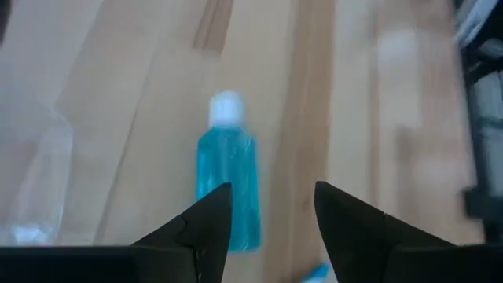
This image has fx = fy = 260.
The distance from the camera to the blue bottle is 15.2 centimeters.
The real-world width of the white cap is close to 2.2 centimeters.
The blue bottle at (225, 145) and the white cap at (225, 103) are 3.1 centimeters apart.
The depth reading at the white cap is 16.6 centimeters.
